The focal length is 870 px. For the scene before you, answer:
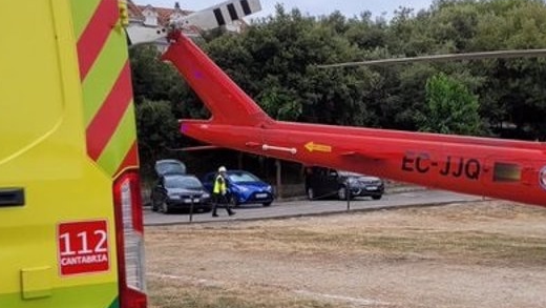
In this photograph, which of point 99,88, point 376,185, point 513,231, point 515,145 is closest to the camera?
point 99,88

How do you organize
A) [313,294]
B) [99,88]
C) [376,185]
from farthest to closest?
[376,185], [313,294], [99,88]

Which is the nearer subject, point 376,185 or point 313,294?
point 313,294

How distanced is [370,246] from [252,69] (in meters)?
21.8

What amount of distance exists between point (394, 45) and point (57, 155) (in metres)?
43.6

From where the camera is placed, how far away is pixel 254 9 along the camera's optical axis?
729 cm

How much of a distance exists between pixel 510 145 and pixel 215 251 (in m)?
5.16

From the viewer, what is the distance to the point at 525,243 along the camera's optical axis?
55.0 ft

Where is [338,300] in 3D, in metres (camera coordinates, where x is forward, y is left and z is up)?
(9.45, -0.72, -1.60)

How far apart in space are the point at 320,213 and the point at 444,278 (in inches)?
549

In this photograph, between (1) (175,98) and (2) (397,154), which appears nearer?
(2) (397,154)

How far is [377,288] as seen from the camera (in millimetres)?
10407

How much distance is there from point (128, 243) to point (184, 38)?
10.7m

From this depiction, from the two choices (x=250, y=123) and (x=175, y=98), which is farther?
(x=175, y=98)

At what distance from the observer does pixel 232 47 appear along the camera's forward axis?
121ft

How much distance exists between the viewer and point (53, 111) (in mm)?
3474

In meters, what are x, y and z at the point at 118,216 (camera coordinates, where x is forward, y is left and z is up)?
(3.60, 0.63, -0.26)

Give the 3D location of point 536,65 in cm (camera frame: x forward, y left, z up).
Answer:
(4285, -1306, 438)

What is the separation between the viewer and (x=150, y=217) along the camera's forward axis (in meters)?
28.2

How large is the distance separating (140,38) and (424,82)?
113 feet

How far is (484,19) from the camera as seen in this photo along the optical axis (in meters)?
49.5

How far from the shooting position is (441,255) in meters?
14.2

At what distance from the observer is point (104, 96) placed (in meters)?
3.63
